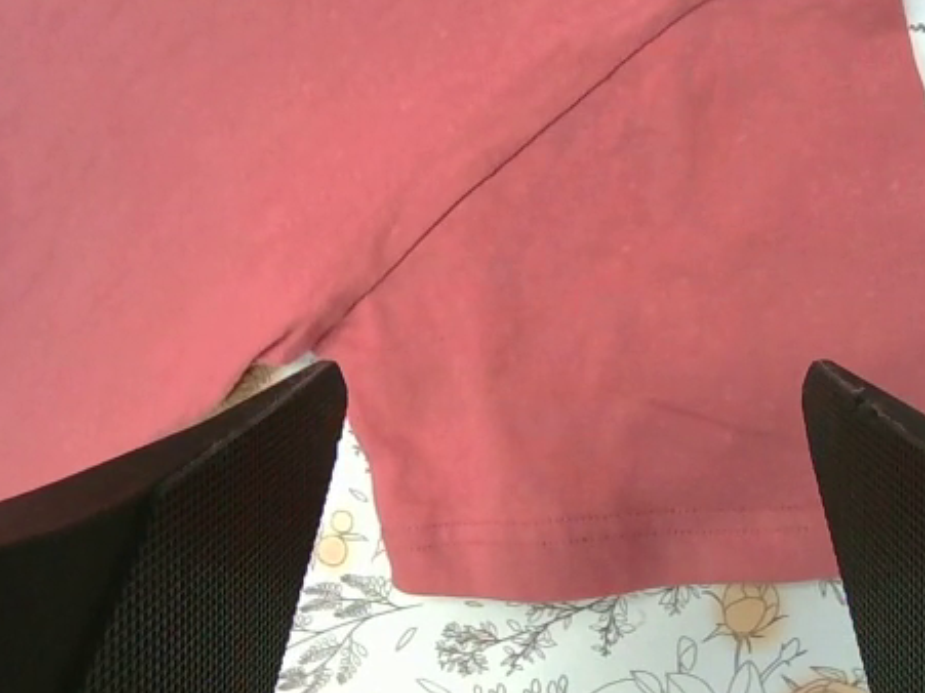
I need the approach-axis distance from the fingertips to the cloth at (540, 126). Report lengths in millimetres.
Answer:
Something like 119mm.
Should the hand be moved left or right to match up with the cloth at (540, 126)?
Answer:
Pretty sure it's left.
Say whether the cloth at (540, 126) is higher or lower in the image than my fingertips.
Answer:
In the image, the cloth at (540, 126) appears higher than the fingertips.
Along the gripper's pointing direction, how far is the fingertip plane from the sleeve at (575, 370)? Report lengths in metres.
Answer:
I'd say 0.058m.
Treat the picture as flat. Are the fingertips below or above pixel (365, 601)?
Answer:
In the picture, the fingertips are above pixel (365, 601).
